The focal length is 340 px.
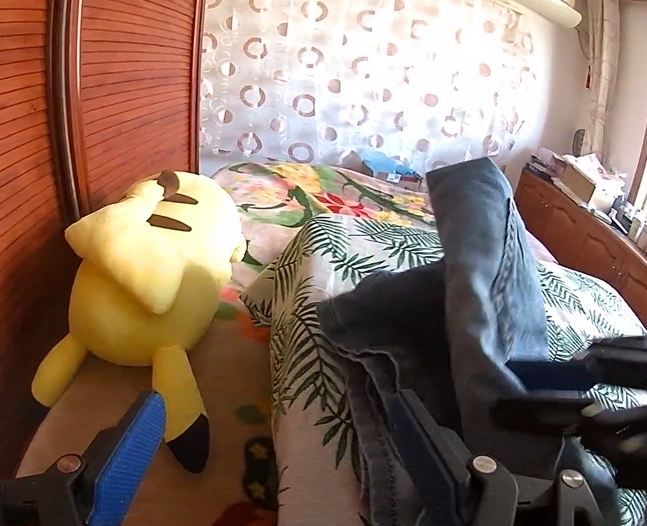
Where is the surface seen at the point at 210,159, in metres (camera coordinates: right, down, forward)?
(-0.709, -0.688, 2.057)

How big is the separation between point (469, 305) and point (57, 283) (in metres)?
0.666

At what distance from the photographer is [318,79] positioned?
1.821 metres

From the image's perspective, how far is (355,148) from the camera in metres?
2.054

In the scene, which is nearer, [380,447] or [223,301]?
[380,447]

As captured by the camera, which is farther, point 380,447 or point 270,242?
point 270,242

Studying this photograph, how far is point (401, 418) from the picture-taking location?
9.3cm

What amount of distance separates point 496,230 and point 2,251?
60.1 cm

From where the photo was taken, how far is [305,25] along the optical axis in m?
1.642

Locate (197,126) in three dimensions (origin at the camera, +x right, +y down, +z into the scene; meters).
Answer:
(-0.438, -0.515, 1.122)

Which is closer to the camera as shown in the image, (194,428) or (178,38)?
(194,428)

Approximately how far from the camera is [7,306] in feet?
1.174

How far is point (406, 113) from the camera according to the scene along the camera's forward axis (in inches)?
76.36

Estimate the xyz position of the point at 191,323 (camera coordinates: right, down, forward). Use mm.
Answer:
(-179, 80, 435)

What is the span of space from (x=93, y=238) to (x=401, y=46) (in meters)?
2.017

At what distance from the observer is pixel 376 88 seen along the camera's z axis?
1.863 metres

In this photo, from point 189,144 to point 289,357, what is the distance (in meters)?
1.070

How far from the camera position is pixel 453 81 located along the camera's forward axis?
180.0cm

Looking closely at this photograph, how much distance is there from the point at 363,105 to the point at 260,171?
1021 mm

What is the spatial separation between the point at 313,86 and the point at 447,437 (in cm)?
208.4

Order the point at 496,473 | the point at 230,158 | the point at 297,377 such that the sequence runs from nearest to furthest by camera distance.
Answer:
the point at 496,473
the point at 297,377
the point at 230,158

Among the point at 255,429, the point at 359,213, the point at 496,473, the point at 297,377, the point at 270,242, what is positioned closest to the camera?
the point at 496,473

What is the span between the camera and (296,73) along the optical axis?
70.89 inches
